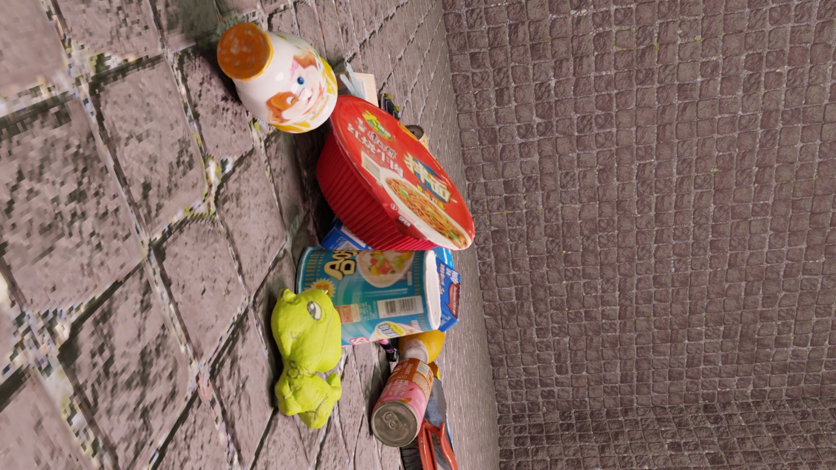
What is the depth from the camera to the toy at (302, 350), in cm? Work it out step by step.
Edges: (309, 289), (313, 428)
True size parallel to the image plane ≈ 10.6 cm
Size in pixels = √((313 − 309)² + (428 − 289)²) = 139 px
Focal length ≈ 600 px
Depth = focal length × true size ÷ size in pixels = 600 × 10.6 ÷ 139 = 45.8 cm
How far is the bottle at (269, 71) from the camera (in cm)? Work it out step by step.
Edges: (229, 28), (324, 122)
True size parallel to the image plane ≈ 9.2 cm
Size in pixels = √((324 − 229)² + (122 − 28)²) = 134 px
Depth = focal length × true size ÷ size in pixels = 600 × 9.2 ÷ 134 = 41.2 cm
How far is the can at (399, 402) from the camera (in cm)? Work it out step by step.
Edges: (419, 359), (386, 445)
True size parallel to the image plane ≈ 11.3 cm
Size in pixels = √((419 − 386)² + (445 − 359)²) = 92 px
Depth = focal length × true size ÷ size in pixels = 600 × 11.3 ÷ 92 = 73.7 cm
